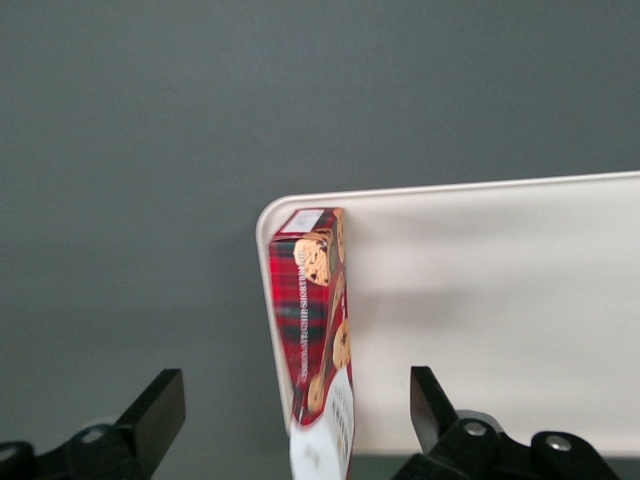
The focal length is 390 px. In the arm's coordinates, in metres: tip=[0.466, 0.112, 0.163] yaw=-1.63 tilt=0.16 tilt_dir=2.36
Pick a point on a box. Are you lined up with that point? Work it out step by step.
Box: pixel (311, 320)
Where the gripper would land: (294, 369)
Error right in the picture ≈ 0.009 m
Error up in the picture ≈ 0.026 m
Picture right, in the arm's axes = (cos(yaw), sin(yaw)) = (cos(-1.63), sin(-1.63)) = (-0.059, -0.998)
Picture up, in the arm's axes = (-sin(yaw), cos(yaw)) = (0.998, -0.059)
Move = error right × picture right + error up × picture up = 0.009 × (-0.059, -0.998) + 0.026 × (0.998, -0.059) = (0.025, -0.011) m
Goal = tip + move = (0.466, 0.112) + (0.025, -0.011) = (0.491, 0.101) m
Length of the move = √(0.025² + (-0.011)²) = 0.027 m
Lined up (within 0.02 m)? 0.027 ≥ 0.02, so no
